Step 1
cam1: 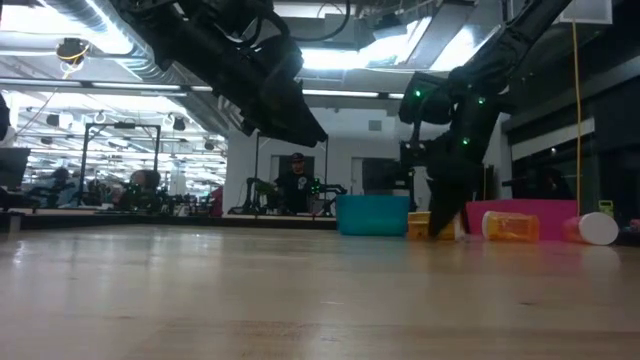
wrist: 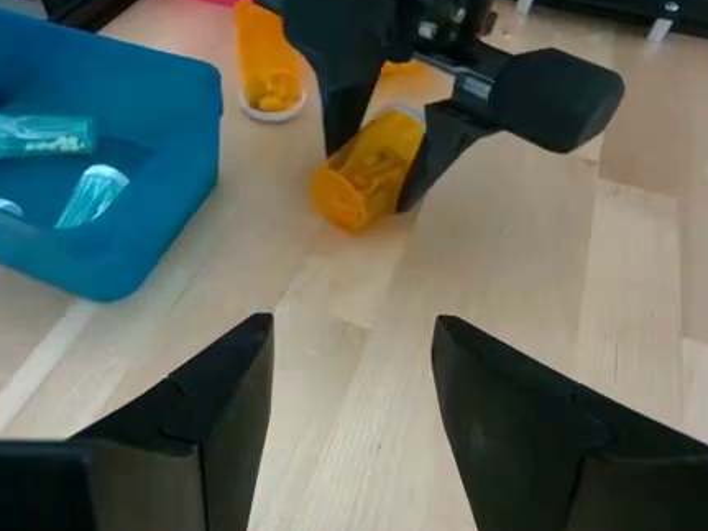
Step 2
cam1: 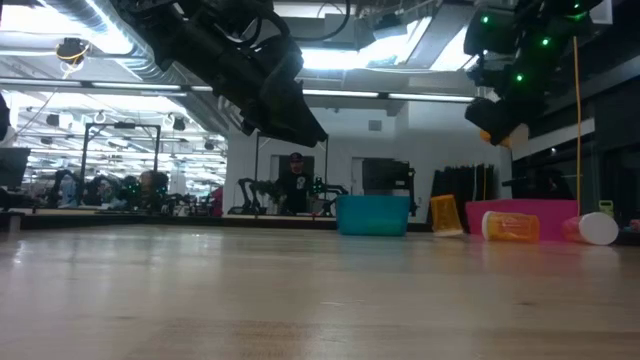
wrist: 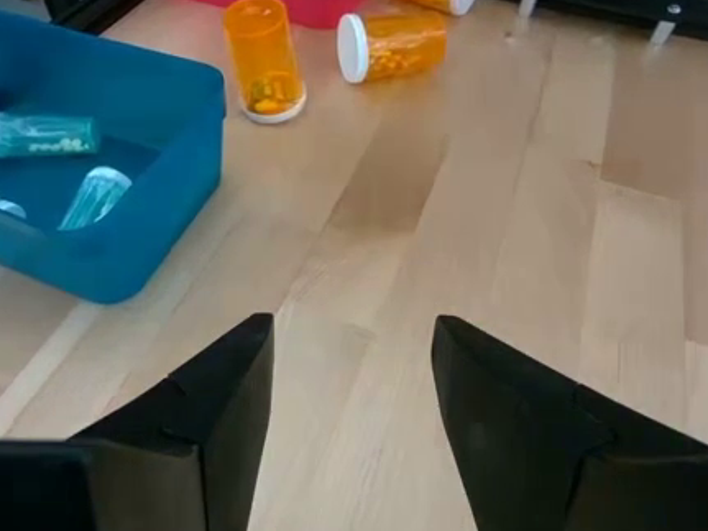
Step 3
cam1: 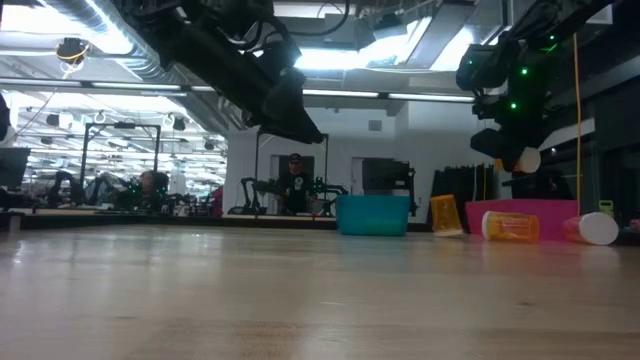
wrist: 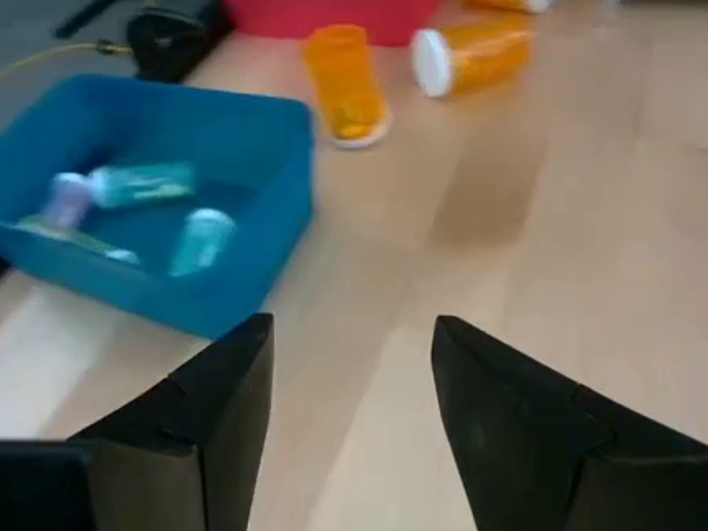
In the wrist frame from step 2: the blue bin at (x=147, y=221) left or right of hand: left
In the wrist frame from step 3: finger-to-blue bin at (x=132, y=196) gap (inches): 11
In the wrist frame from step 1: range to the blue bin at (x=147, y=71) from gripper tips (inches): 10
